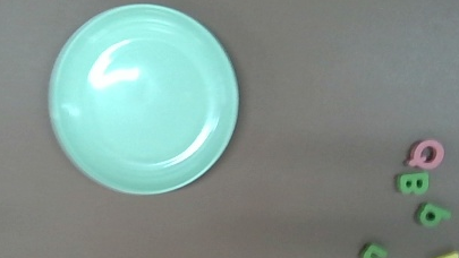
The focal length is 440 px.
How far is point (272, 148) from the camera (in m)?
0.499
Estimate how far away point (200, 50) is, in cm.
47.0
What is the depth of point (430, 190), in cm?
50.1
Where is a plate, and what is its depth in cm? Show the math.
Pixel: (143, 88)
Edges: (143, 5), (143, 194)
Apparent span = 194 − 5 = 189 px
True span ≈ 20.0 cm
Distance from the camera = focal length × true span ÷ apparent span = 440 × 20.0 ÷ 189 = 46.6 cm
